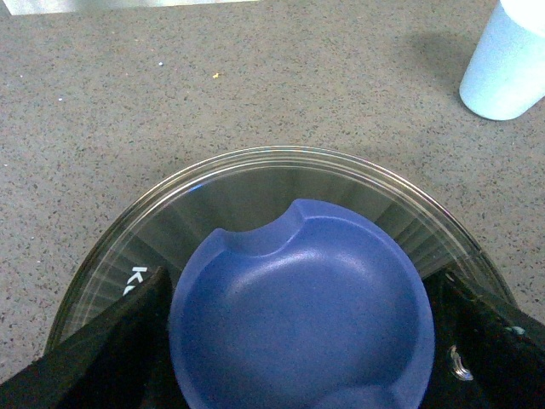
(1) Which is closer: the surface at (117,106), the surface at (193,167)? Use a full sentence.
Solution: Between the surface at (117,106) and the surface at (193,167), the one closer to the camera is the surface at (193,167).
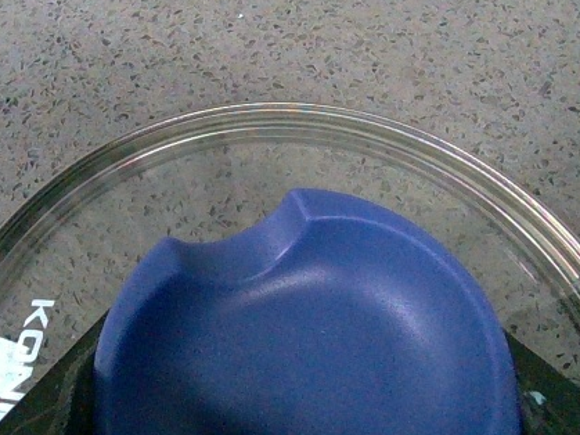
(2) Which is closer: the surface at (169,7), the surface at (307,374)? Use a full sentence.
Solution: Between the surface at (169,7) and the surface at (307,374), the one closer to the camera is the surface at (307,374).
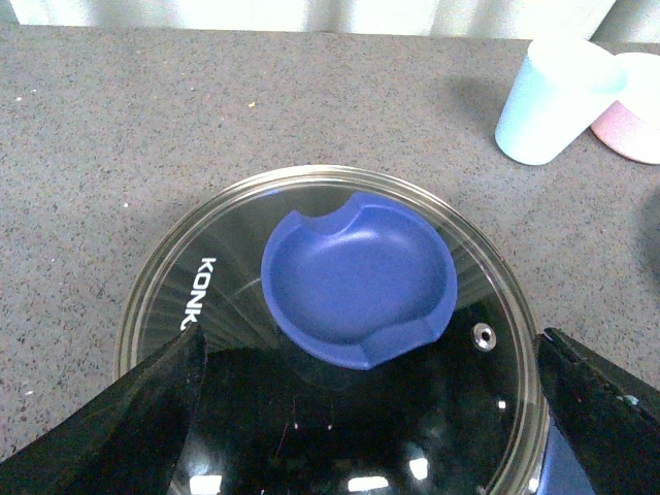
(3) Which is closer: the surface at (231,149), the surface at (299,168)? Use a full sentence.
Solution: Between the surface at (231,149) and the surface at (299,168), the one closer to the camera is the surface at (299,168).
